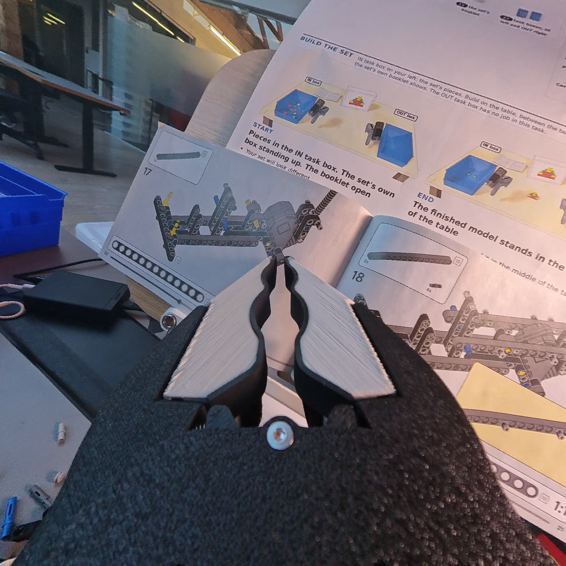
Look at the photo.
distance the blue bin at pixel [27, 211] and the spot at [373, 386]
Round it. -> Looks like 54 cm.
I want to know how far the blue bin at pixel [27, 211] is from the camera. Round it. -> Around 37 cm.
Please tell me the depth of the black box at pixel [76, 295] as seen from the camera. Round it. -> Depth: 33 cm.
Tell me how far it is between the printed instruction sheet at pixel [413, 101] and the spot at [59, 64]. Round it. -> roughly 656 cm
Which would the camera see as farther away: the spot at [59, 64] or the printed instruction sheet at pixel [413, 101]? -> Farther: the spot at [59, 64]
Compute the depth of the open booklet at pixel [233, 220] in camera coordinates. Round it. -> 17 cm, roughly.
